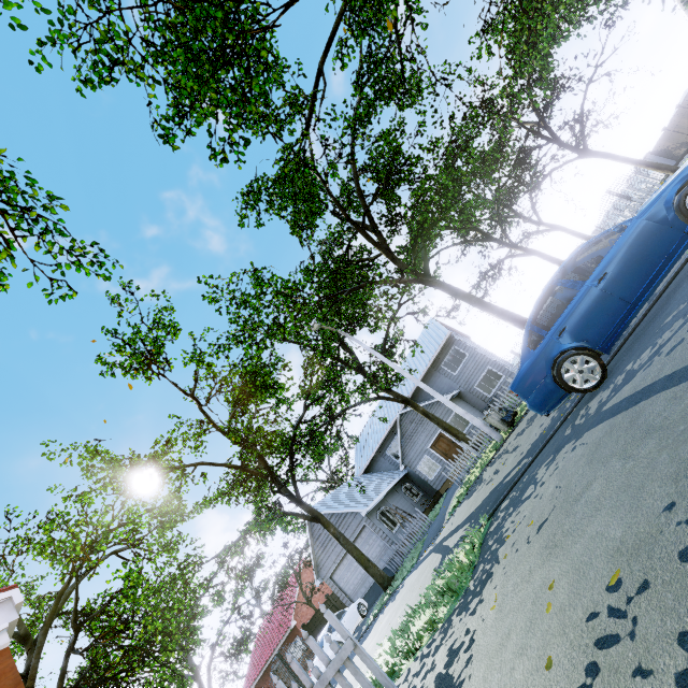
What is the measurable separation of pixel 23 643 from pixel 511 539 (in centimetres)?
1990

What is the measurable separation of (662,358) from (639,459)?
142cm

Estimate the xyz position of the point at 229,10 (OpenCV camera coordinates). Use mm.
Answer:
(-1823, -5314, 5477)

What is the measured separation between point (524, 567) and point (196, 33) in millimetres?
7481

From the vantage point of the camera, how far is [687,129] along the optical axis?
2642 centimetres

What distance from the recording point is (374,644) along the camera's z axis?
9.95m

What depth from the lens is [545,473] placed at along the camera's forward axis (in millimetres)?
4559

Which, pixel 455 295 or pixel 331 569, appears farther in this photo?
pixel 331 569

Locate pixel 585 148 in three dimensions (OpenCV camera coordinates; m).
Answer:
(12.65, -10.23, 18.03)

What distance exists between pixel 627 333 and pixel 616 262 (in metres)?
1.47

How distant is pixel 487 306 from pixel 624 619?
14.1m

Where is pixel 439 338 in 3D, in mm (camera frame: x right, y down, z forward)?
(7787, -484, 28156)

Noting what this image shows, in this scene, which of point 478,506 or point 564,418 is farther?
point 478,506

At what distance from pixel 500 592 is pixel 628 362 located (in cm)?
321

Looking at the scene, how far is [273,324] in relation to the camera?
12.6m

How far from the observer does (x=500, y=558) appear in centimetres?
389

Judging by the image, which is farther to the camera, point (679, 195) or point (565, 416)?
point (565, 416)

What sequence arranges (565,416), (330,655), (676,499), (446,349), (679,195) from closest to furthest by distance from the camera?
(676,499)
(679,195)
(565,416)
(330,655)
(446,349)

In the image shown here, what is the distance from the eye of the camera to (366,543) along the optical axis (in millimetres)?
22203

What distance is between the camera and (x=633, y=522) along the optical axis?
1.95 meters

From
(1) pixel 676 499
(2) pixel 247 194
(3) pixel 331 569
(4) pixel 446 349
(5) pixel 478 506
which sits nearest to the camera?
(1) pixel 676 499

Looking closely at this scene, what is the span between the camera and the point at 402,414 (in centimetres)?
2628

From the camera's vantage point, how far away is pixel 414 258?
14289 mm
